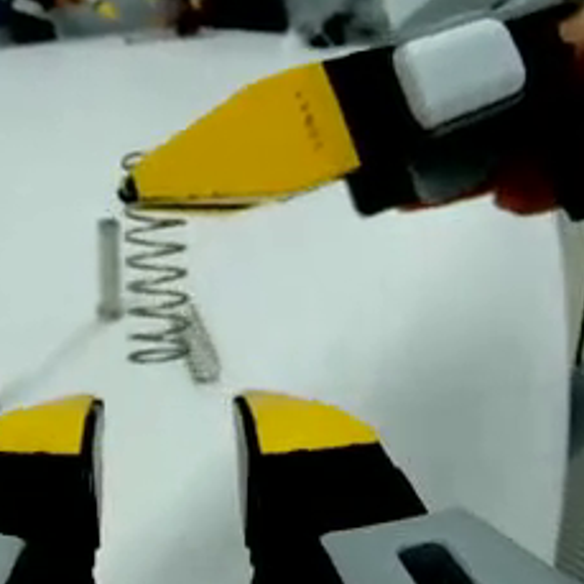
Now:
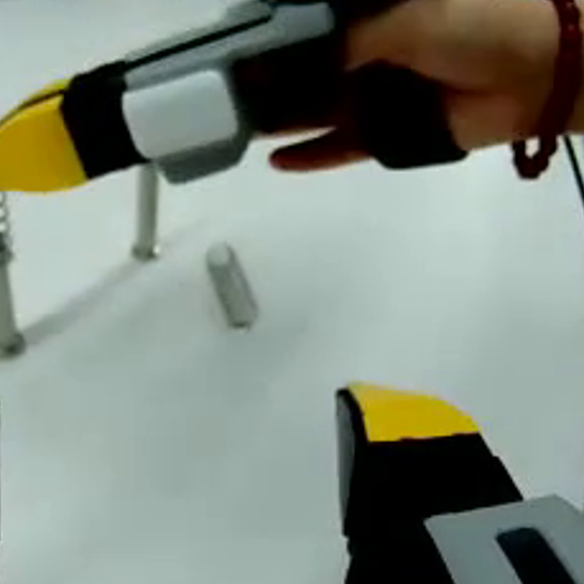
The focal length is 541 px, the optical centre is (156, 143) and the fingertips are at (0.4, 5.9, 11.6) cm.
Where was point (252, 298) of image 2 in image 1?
[214, 352]
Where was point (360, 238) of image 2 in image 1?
[316, 290]
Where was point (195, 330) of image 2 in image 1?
[161, 386]
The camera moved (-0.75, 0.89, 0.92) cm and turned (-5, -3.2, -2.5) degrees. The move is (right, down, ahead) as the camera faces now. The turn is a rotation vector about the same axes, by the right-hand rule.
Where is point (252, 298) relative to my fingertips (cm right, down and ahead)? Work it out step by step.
Same point in image 1: (214, 352)
Lens distortion: too large to triangulate
Estimated depth ≈ 25.1 cm
Right of the camera ≈ 4.6 cm
Down from the camera ≈ 7.5 cm
Offset = (right, down, depth) - fingertips = (4.6, 7.5, 25.1) - (0.4, 5.9, 11.6) = (4.2, 1.6, 13.5) cm
Between the fingers? no
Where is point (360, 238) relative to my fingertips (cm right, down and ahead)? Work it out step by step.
Same point in image 1: (316, 290)
Lens distortion: too large to triangulate
Estimated depth ≈ 31.6 cm
Right of the camera ≈ 12.7 cm
Down from the camera ≈ 5.9 cm
Offset = (right, down, depth) - fingertips = (12.7, 5.9, 31.6) - (0.4, 5.9, 11.6) = (12.3, 0.0, 20.0) cm
Between the fingers? no
